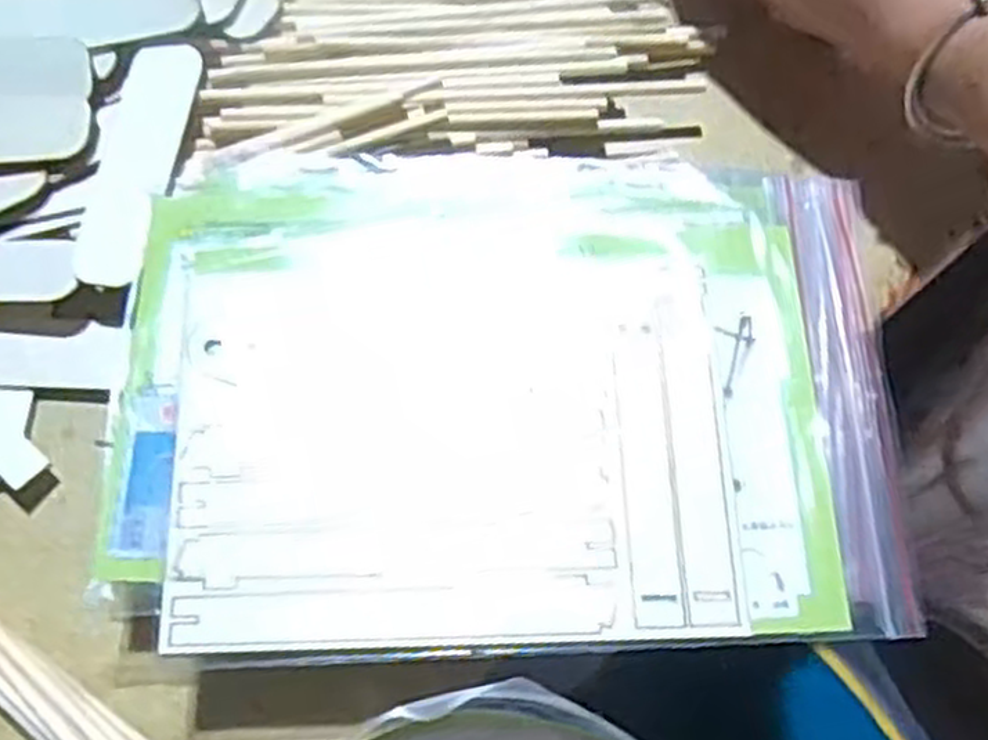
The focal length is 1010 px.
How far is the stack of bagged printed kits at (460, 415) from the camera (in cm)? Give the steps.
Edges: (105, 426), (885, 388)
Physical span ≈ 26.9 cm
Span in the image = √((885 - 105)² + (426 - 388)²) = 781 px
Depth = focal length × physical span / span in the image = 1010 × 26.9 / 781 = 34.8 cm
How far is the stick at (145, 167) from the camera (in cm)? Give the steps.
Edges: (168, 45), (95, 287)
Physical span ≈ 9.6 cm
Span in the image = √((168 - 95)² + (287 - 45)²) = 253 px
Depth = focal length × physical span / span in the image = 1010 × 9.6 / 253 = 38.3 cm
